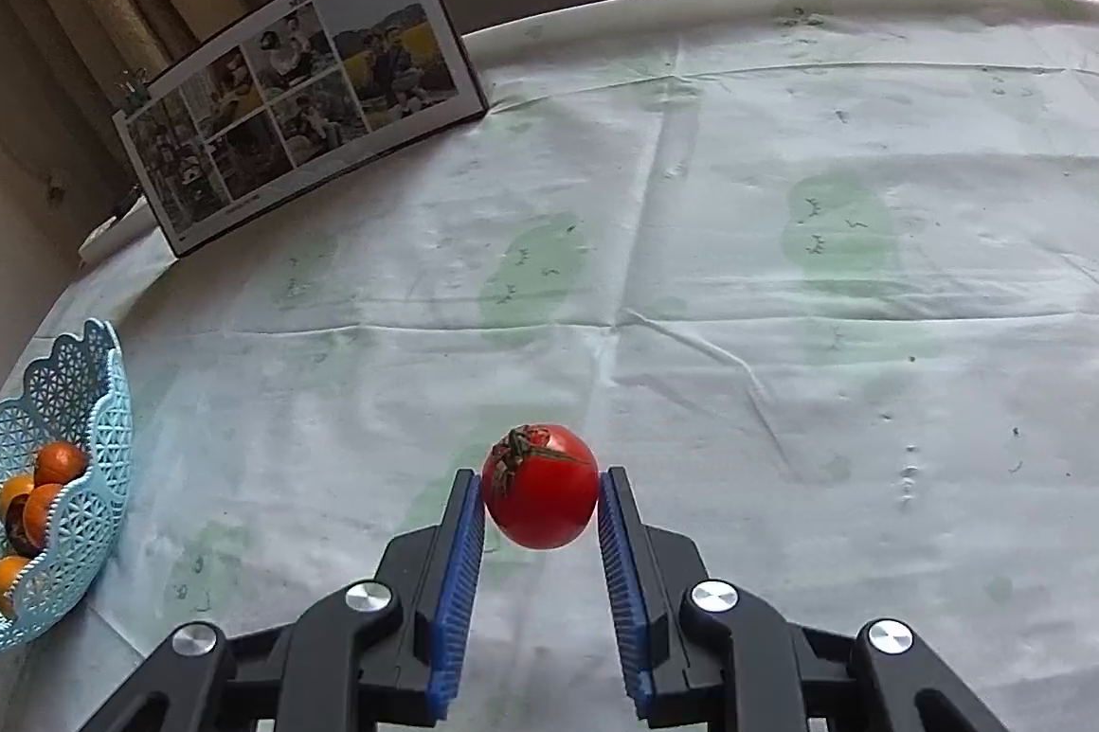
Input: Jaw opening for the red tomato located at column 537, row 472?
Output: I'd put it at 2.4cm.
Input: Which of the red tomato located at column 537, row 472 and the blue lattice basket located at column 74, row 399 is at the greater distance from the camera?
Output: The blue lattice basket is further.
Input: Tell me the distance between the red tomato located at column 537, row 472 and the blue lattice basket located at column 74, row 399.
Output: Just about 35.5cm.
